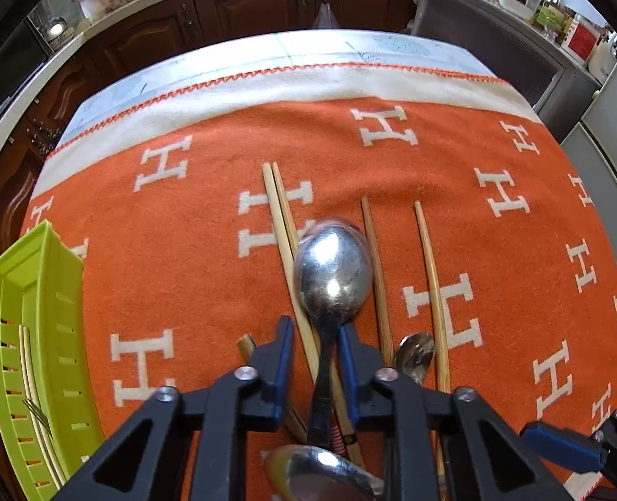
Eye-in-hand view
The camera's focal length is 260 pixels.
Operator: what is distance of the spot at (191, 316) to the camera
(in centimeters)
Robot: 13.0
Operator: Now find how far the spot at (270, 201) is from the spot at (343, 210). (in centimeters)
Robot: 4.4
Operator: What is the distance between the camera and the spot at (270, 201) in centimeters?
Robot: 15.5
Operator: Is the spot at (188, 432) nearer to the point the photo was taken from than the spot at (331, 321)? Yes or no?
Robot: Yes.
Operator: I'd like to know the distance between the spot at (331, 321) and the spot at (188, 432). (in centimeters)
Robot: 7.9
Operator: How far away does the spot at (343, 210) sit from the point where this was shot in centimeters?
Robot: 15.3
